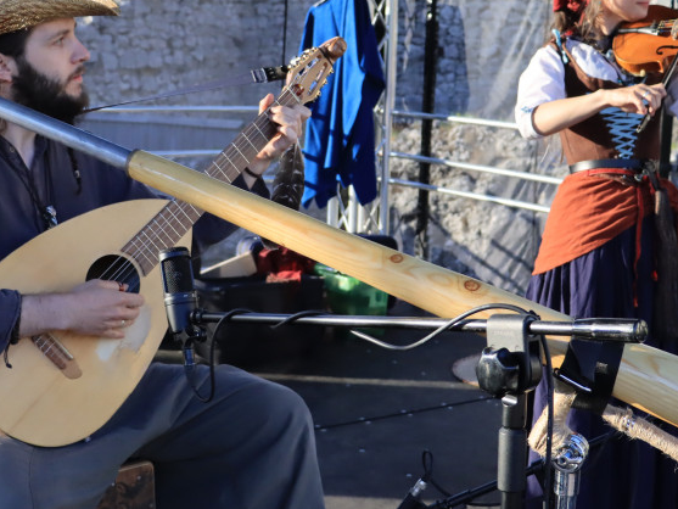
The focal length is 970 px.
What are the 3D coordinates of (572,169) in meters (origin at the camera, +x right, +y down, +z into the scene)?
(0.68, -0.25, 2.83)

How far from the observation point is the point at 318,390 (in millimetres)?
4453

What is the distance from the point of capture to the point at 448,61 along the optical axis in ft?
23.9

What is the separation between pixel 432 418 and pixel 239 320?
276cm

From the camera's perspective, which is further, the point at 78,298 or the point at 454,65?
the point at 454,65

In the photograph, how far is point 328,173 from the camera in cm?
513

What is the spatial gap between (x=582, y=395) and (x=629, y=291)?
64.9 inches

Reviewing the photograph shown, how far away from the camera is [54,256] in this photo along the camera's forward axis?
2095 millimetres

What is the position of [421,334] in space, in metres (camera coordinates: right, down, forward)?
(0.12, 0.11, 1.35)

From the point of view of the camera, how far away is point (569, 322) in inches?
44.8

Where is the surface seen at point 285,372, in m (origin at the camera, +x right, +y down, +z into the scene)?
(-0.26, 0.57, 4.73)

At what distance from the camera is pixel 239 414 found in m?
2.23

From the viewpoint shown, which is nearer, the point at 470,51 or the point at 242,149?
the point at 242,149

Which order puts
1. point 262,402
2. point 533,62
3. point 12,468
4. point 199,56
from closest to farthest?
1. point 12,468
2. point 262,402
3. point 533,62
4. point 199,56

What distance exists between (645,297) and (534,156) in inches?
163

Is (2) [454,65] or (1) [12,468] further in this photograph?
(2) [454,65]

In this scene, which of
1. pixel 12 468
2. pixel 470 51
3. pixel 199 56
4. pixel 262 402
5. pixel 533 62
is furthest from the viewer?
pixel 199 56

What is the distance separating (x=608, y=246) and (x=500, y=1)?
15.2 ft

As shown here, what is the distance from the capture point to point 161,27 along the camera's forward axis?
1110 cm

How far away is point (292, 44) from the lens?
13.4m

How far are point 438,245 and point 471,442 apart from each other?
13.2 feet

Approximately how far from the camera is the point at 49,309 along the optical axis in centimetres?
199

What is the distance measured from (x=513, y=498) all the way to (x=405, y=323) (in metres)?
0.26
